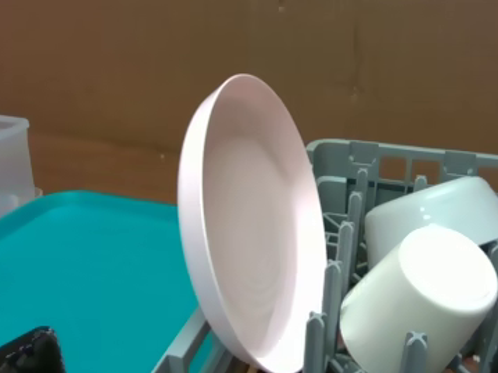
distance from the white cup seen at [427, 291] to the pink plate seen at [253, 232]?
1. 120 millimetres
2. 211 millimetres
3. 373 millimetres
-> 1.
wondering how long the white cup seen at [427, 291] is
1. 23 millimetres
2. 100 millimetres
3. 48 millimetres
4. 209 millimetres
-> 2.
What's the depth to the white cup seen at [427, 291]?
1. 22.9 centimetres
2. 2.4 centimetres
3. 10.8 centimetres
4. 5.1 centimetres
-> 1.
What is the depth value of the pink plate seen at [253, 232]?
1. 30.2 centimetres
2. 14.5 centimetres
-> 1.
